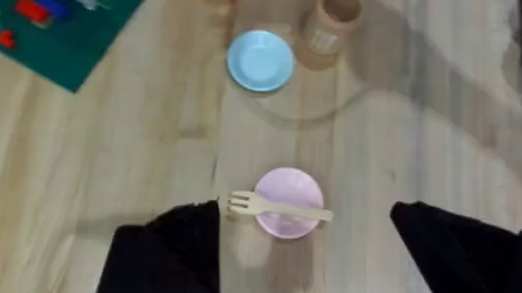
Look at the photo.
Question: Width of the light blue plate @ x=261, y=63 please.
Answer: About 80 mm.

